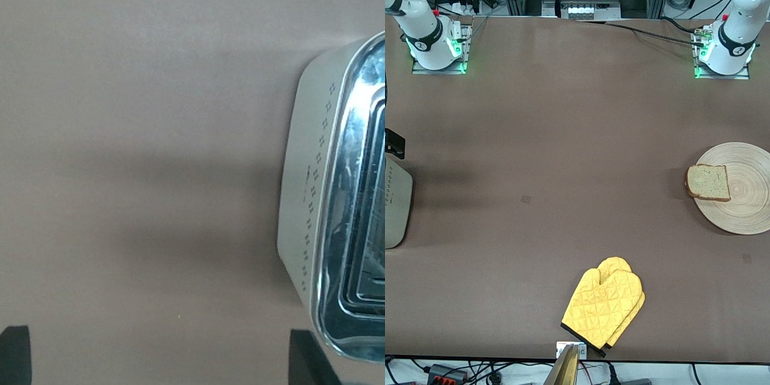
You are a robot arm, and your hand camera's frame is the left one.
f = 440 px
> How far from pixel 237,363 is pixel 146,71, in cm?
36.2 centimeters.
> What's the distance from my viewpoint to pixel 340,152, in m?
0.306 meters.
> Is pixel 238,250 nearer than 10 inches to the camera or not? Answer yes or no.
No.
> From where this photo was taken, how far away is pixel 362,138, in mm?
300 millimeters.
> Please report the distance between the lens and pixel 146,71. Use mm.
469 millimeters.
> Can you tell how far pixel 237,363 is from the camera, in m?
0.542 meters.
